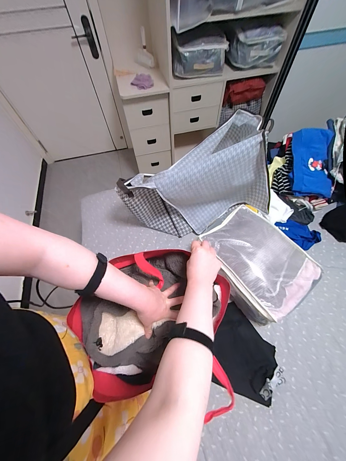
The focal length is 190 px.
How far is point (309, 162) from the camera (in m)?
0.961
